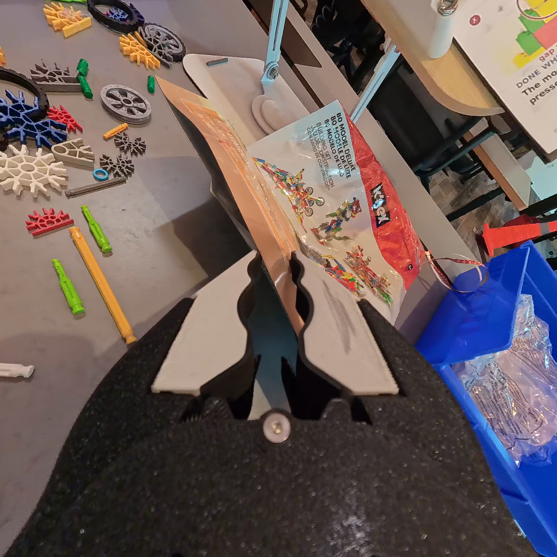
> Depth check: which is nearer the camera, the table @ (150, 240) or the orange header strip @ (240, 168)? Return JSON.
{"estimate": "orange header strip"}
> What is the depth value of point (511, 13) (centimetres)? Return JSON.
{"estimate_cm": 15.5}
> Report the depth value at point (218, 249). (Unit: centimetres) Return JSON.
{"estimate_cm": 20.8}
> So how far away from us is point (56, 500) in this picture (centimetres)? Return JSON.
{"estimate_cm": 4.4}
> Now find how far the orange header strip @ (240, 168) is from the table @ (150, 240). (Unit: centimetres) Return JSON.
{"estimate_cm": 9.6}
